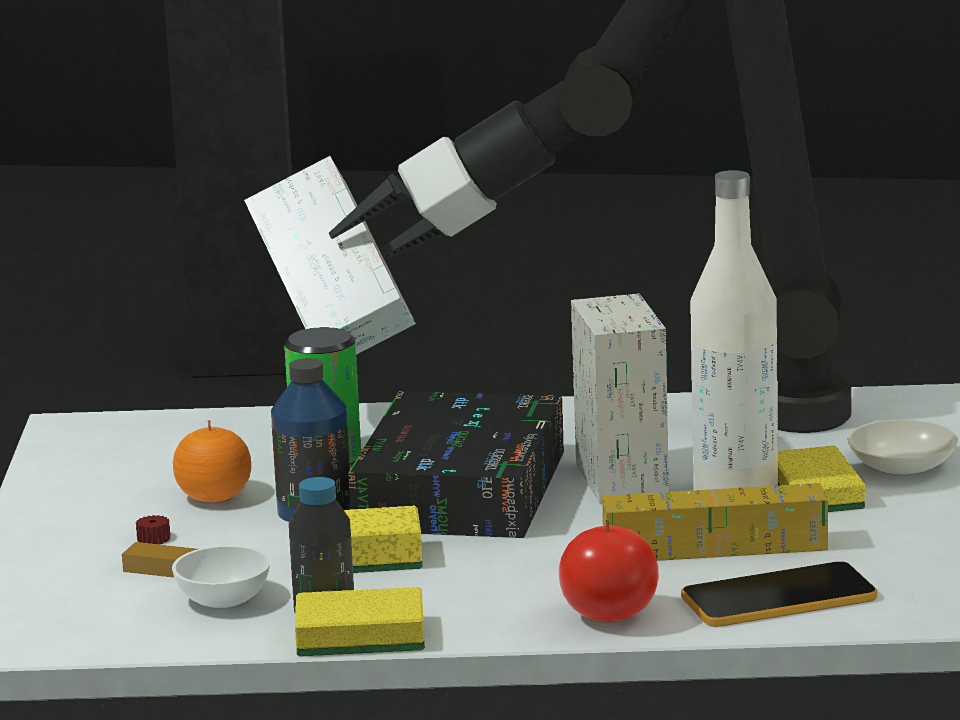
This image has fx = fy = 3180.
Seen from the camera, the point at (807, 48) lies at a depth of 20 ft.
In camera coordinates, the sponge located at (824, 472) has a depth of 9 ft.
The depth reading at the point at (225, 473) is 9 ft.
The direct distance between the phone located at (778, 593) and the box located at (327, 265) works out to 2 ft.
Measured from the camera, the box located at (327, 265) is 10 ft away.
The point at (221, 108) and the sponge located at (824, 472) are 8 ft apart.
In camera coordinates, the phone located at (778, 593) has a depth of 9 ft.
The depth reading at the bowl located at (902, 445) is 10 ft.
